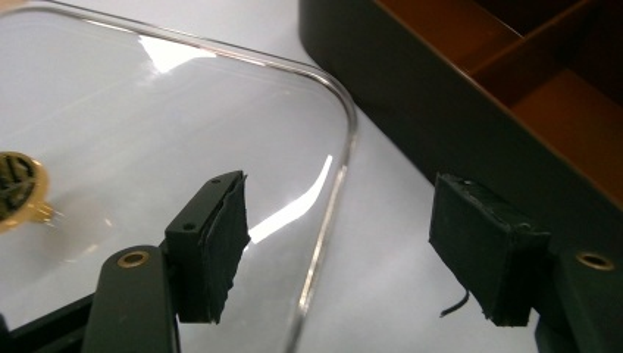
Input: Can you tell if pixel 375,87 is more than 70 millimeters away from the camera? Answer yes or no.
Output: yes
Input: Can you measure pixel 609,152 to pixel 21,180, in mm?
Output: It comes to 279 millimeters.
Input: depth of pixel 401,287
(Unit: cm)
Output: Maybe 14.2 centimeters.
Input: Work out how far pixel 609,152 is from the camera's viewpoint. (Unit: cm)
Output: It's about 17.4 centimeters away.
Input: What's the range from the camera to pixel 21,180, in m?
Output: 0.120 meters, roughly.
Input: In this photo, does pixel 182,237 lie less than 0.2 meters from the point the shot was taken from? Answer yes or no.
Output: yes
